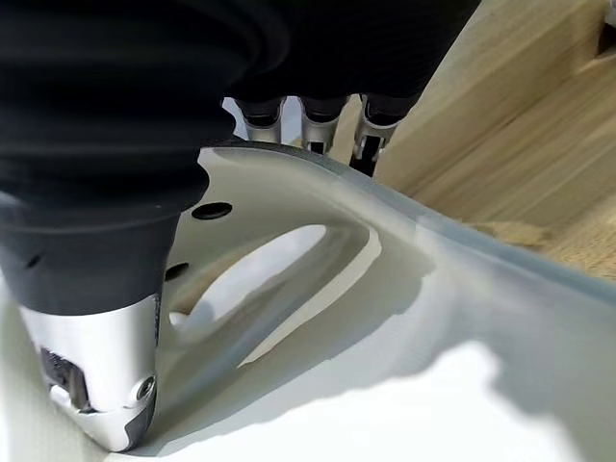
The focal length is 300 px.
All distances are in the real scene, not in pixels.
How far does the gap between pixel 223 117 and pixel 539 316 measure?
0.105 meters

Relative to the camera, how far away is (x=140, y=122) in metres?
0.049

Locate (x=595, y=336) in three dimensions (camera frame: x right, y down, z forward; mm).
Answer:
(83, 25, 83)

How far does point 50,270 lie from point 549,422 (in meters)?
0.120

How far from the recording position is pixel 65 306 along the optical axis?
0.203 feet

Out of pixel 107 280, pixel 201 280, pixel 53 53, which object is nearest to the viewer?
pixel 53 53

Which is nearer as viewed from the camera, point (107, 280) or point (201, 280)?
point (107, 280)

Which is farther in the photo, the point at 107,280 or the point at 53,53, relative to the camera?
the point at 107,280

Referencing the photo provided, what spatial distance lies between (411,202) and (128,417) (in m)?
0.104

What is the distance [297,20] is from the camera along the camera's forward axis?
0.194 feet

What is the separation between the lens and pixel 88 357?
0.068 metres

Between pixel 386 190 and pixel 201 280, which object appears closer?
pixel 386 190

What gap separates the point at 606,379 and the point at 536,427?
0.022 m

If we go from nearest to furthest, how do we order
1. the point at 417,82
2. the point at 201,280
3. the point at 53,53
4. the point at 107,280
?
the point at 53,53 < the point at 107,280 < the point at 417,82 < the point at 201,280

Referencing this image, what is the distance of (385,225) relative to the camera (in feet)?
0.334

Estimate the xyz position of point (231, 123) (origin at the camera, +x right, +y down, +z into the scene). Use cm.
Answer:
(-1.3, -2.5, 6.3)

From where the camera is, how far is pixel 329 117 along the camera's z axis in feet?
0.398

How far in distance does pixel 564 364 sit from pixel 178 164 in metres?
0.111

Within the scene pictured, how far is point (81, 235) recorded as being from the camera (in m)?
0.054

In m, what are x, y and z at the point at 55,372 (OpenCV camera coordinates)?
(-0.055, 0.030, 0.071)

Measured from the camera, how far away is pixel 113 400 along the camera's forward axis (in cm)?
7.6

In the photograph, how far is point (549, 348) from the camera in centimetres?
8.7

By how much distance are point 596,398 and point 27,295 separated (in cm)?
13.4
